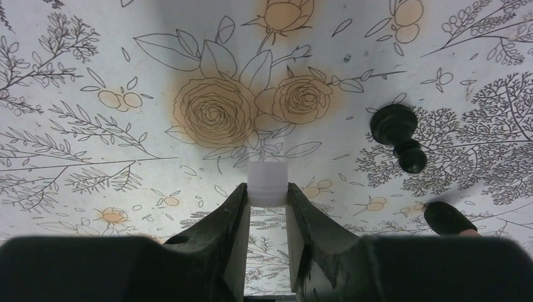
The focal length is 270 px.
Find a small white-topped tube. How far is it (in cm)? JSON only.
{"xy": [267, 172], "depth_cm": 13.2}
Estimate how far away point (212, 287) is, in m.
0.061
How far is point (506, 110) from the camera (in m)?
0.129
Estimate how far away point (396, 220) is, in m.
0.193
